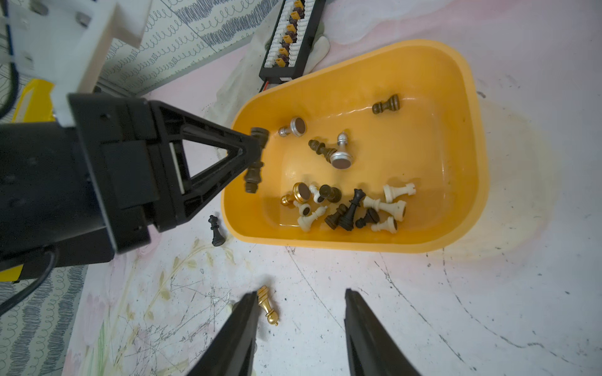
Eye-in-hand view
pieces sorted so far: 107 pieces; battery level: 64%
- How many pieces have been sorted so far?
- So far, 107 pieces have been sorted.
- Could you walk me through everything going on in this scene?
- A black robotic gripper reaches in from the left and holds a dark chess piece over a yellow-orange tray on a pale table. More chess pieces in white, black, gold and silver tones lie in the tray, and a few are on the table outside it. The dark fingers of another gripper show at the bottom, and part of an abacus-like object with beads is at the top.
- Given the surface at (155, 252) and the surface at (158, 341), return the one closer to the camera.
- The surface at (158, 341).
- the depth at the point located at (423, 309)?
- 7.4 inches or so.
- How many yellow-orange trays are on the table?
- There is one yellow-orange tray.
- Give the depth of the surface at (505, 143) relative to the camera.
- Roughly 7.2 inches from the viewpoint.
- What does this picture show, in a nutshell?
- It shows a robotic gripper holding a chess piece near a tray with other chess pieces scattered in it.
